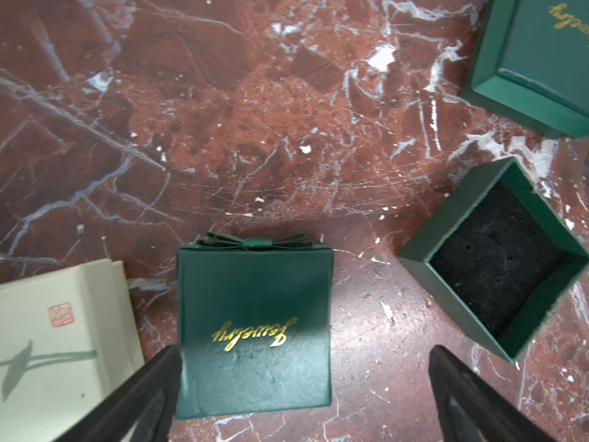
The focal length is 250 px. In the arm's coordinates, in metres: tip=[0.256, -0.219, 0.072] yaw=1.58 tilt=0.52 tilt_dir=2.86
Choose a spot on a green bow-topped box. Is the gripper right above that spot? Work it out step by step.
Green bow-topped box: at (253, 286)
Where the gripper would land: (294, 320)
Error right in the picture: about -0.022 m
Error up in the picture: about 0.019 m
Picture right, in the arm's axes = (cos(yaw), sin(yaw)) = (cos(1.58), sin(1.58)) = (-0.009, 1.000)
Picture up, in the arm's axes = (-sin(yaw), cos(yaw)) = (-1.000, -0.009)
Move = error right * picture right + error up * picture up = -0.022 * (-0.009, 1.000) + 0.019 * (-1.000, -0.009) = (-0.019, -0.022) m
Goal = tip + move = (0.256, -0.219) + (-0.019, -0.022) = (0.237, -0.241) m
Length of the move = sqrt((-0.019)^2 + (-0.022)^2) = 0.029 m
Lined up (within 0.02 m)? 0.029 >= 0.02, so no
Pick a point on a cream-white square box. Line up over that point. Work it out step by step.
Cream-white square box: at (47, 338)
Where the gripper would land: (294, 320)
Error right in the picture: about -0.108 m
Error up in the picture: about 0.005 m (measured parallel to the ground, though from here the point appears below the landing spot)
Picture right, in the arm's axes = (cos(yaw), sin(yaw)) = (cos(1.58), sin(1.58)) = (-0.009, 1.000)
Picture up, in the arm's axes = (-sin(yaw), cos(yaw)) = (-1.000, -0.009)
Move = error right * picture right + error up * picture up = -0.108 * (-0.009, 1.000) + 0.005 * (-1.000, -0.009) = (-0.004, -0.108) m
Goal = tip + move = (0.256, -0.219) + (-0.004, -0.108) = (0.252, -0.327) m
Length of the move = sqrt((-0.004)^2 + (-0.108)^2) = 0.108 m
Lined up to begin with (within 0.02 m)? 0.108 >= 0.02, so no
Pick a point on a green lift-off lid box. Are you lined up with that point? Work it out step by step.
Green lift-off lid box: at (493, 256)
Where the gripper would land: (294, 320)
Error right in the picture: about 0.128 m
Error up in the picture: about 0.030 m
Picture right, in the arm's axes = (cos(yaw), sin(yaw)) = (cos(1.58), sin(1.58)) = (-0.009, 1.000)
Picture up, in the arm's axes = (-sin(yaw), cos(yaw)) = (-1.000, -0.009)
Move = error right * picture right + error up * picture up = 0.128 * (-0.009, 1.000) + 0.030 * (-1.000, -0.009) = (-0.031, 0.128) m
Goal = tip + move = (0.256, -0.219) + (-0.031, 0.128) = (0.225, -0.091) m
Length of the move = sqrt((-0.031)^2 + 0.128^2) = 0.132 m
Lined up (within 0.02 m)? 0.132 >= 0.02, so no
